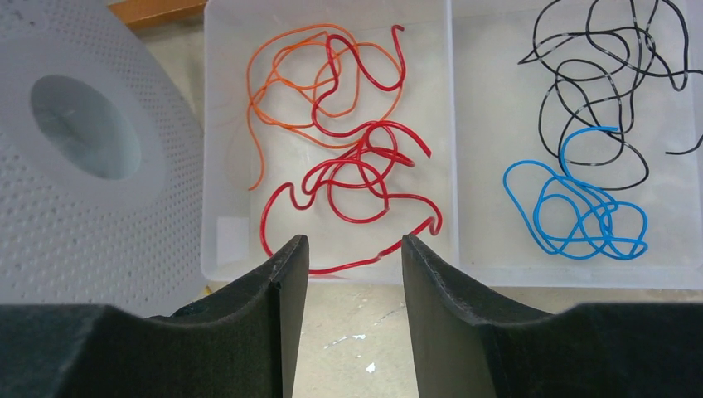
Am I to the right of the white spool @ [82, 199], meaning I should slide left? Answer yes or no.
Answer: Yes
